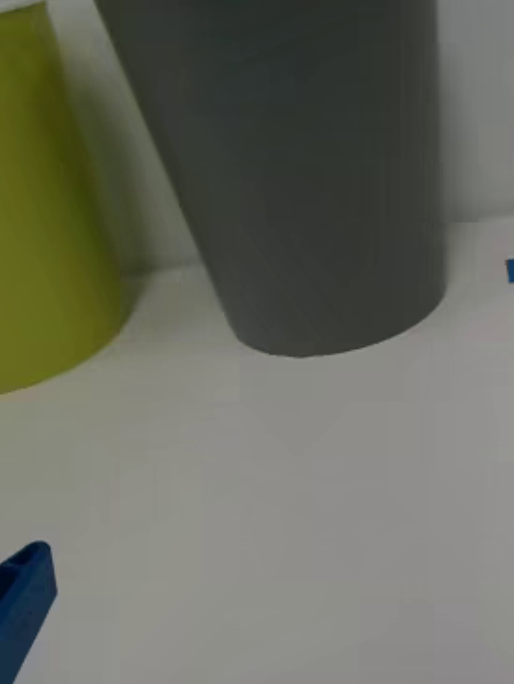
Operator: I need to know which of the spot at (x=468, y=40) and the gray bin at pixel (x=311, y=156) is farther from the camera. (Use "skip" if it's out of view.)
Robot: the spot at (x=468, y=40)
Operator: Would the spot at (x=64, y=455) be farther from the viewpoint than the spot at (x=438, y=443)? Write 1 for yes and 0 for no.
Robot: 1
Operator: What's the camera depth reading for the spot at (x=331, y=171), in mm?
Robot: 400 millimeters
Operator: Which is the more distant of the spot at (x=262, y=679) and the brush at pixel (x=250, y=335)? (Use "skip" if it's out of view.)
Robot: skip
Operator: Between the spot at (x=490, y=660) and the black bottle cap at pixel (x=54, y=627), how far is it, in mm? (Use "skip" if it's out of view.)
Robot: skip
